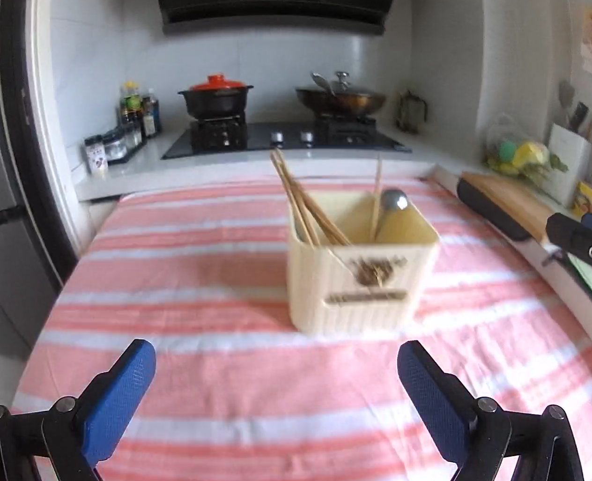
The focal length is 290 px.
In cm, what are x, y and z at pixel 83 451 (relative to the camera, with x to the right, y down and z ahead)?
(-5.5, 5.5, 4.5)

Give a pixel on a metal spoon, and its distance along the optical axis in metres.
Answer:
(392, 208), 0.357 metres

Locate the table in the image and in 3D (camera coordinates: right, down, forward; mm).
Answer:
(506, 362), at (279, 151, 277)

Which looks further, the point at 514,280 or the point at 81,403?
the point at 514,280

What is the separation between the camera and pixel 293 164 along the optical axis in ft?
2.299

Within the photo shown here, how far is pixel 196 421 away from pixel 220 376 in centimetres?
5.7

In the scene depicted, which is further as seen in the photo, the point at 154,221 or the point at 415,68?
the point at 415,68

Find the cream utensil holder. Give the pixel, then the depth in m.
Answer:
(364, 272), 0.278 m

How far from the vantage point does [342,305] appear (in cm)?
30.4

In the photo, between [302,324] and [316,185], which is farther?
[316,185]

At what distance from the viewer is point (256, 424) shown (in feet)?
0.756

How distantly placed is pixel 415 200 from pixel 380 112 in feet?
2.500

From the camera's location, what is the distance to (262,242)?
483 millimetres

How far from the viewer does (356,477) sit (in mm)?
186

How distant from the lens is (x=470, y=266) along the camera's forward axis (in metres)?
0.443

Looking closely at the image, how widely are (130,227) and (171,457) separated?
45.3 cm

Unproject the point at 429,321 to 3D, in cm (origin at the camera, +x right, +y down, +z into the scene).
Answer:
(17.9, 10.4, 34.3)

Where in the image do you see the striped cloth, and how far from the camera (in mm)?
[207, 371], 275 mm

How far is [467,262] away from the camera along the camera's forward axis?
0.453 metres

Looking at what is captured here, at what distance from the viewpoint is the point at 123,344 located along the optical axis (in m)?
0.289

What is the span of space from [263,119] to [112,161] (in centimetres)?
66.0
